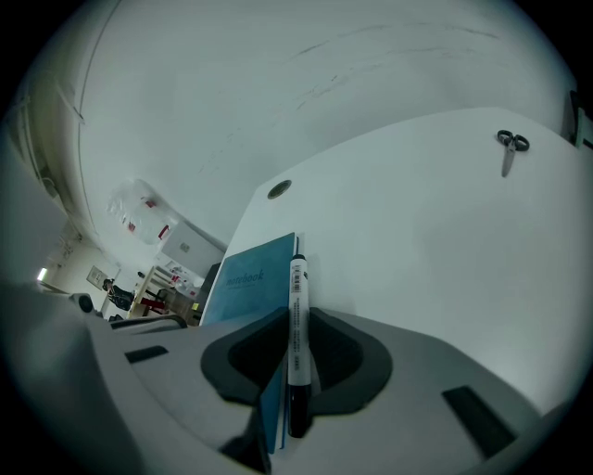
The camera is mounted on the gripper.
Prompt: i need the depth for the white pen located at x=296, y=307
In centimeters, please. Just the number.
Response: 11.2

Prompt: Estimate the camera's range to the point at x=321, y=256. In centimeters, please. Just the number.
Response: 14.8

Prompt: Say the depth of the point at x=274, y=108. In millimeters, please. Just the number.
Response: 403

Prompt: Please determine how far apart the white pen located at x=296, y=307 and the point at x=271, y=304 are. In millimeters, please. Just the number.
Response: 28

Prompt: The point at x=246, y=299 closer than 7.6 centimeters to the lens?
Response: Nope

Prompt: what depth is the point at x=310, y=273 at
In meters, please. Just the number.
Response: 0.142

